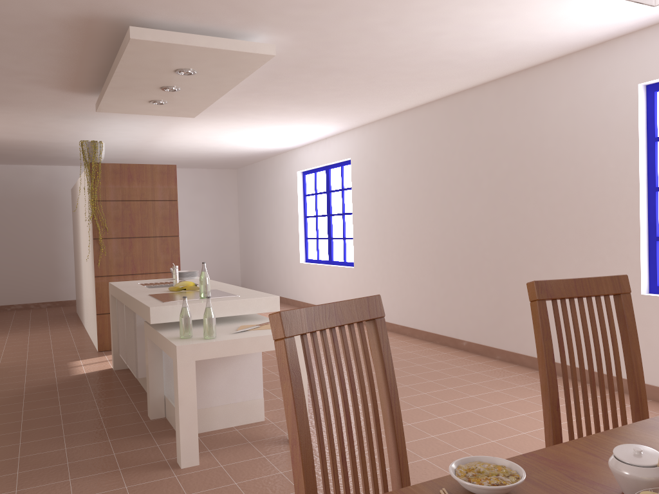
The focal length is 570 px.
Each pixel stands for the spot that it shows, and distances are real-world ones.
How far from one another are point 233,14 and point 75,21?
3.09ft

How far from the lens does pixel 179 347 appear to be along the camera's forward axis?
296cm

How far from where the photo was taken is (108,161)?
385 inches

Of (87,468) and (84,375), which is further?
(84,375)

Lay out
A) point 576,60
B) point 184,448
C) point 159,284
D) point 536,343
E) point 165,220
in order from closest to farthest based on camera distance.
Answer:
point 536,343 < point 184,448 < point 576,60 < point 159,284 < point 165,220

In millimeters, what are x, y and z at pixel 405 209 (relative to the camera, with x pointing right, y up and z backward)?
(850, 420, -6360)

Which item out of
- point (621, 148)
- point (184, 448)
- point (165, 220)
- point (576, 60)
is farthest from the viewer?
point (165, 220)

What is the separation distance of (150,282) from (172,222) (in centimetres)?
139

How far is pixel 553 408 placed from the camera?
156cm

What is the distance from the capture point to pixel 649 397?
388 centimetres

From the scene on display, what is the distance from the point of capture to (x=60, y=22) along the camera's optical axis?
11.1 feet

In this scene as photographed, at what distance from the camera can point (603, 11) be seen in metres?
3.48

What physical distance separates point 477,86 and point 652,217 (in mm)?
2039

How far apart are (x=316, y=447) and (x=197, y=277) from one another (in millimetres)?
2725

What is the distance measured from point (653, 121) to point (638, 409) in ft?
9.51

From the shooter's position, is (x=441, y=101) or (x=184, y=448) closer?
(x=184, y=448)

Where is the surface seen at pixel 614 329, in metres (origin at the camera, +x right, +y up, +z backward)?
(0.84, -0.24, -1.68)

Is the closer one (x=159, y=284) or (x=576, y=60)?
(x=576, y=60)

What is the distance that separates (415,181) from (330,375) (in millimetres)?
5111

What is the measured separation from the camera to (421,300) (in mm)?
6163

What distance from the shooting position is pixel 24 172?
388 inches

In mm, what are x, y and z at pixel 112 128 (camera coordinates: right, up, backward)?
(-2568, 1404, -6748)

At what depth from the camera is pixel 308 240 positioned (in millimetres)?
9048
